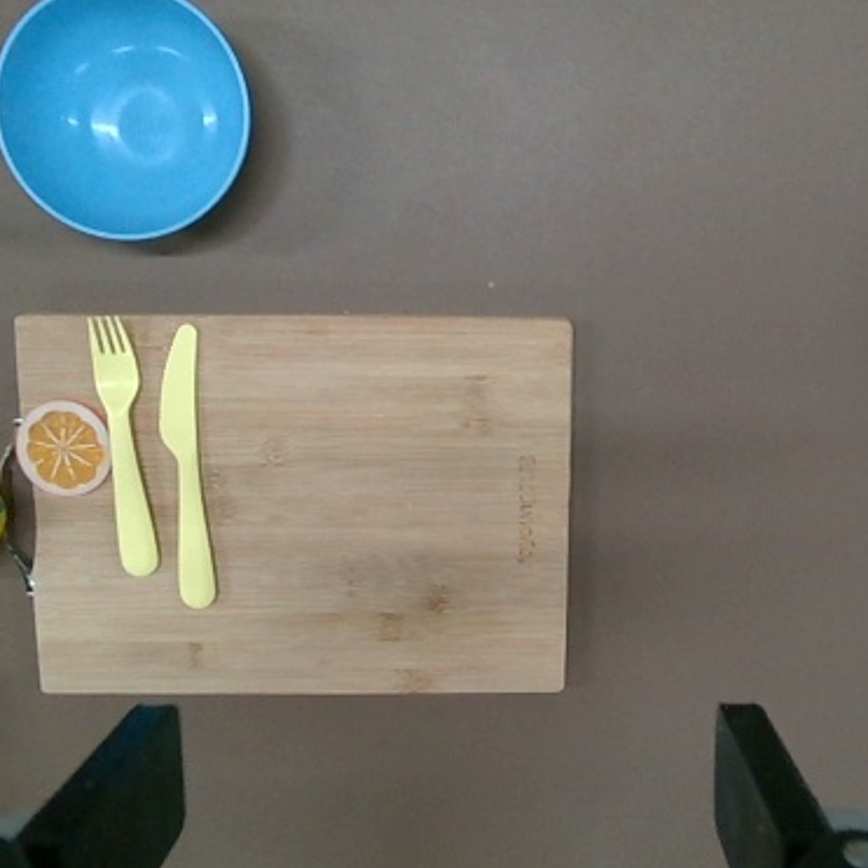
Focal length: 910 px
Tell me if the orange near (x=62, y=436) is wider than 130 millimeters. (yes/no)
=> no
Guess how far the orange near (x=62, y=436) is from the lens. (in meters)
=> roughly 0.540 meters
